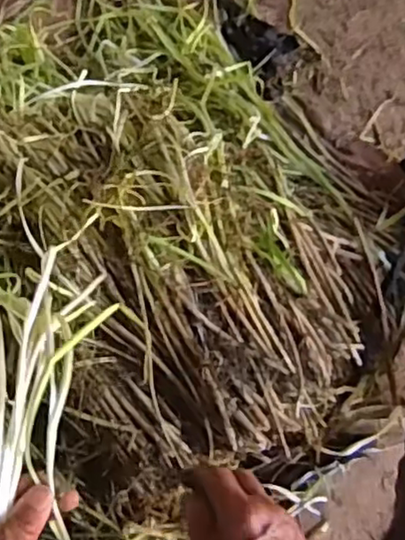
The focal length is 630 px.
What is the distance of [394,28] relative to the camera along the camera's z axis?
3.352 ft

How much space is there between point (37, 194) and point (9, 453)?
340 millimetres

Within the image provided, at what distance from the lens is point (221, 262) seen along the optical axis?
0.68 metres

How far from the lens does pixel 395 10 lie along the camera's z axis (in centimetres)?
102.9

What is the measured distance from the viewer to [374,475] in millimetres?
795

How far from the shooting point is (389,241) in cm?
85.6

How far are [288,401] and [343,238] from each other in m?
0.26

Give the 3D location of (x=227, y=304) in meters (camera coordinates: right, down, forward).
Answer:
(0.022, 0.038, 0.670)

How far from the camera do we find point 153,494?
63.3 cm

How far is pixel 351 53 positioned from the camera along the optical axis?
99.4cm

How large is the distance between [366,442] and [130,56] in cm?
59.7

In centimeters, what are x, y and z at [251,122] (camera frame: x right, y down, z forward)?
(5.4, -18.1, 82.4)

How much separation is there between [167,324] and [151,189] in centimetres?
15.1

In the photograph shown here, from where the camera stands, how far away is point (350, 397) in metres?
0.80

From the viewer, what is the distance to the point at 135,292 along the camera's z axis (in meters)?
0.67

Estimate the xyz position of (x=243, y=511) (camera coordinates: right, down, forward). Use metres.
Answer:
(0.026, 0.164, 0.431)

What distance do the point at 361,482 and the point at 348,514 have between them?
43mm
